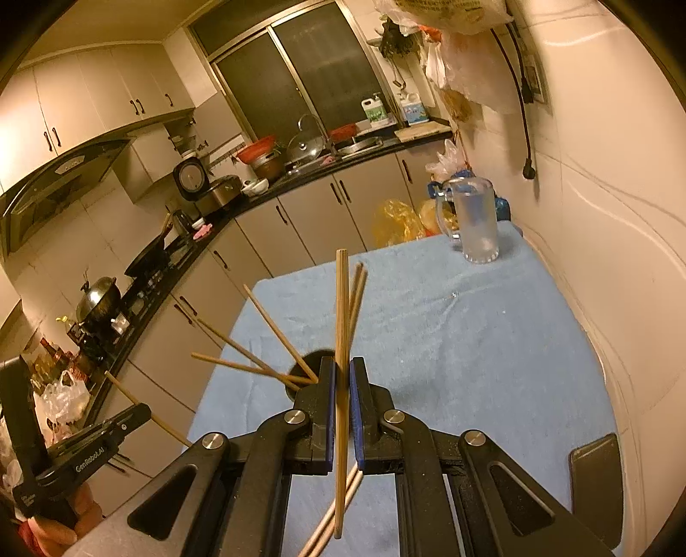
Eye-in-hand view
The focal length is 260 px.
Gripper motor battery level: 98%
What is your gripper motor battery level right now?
98%

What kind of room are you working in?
A kitchen

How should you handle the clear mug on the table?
Grip it gently but securely and keep it upright so it doesn't fall and break.

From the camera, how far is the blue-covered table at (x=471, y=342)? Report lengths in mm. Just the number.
349

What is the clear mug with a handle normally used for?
Holding drinks

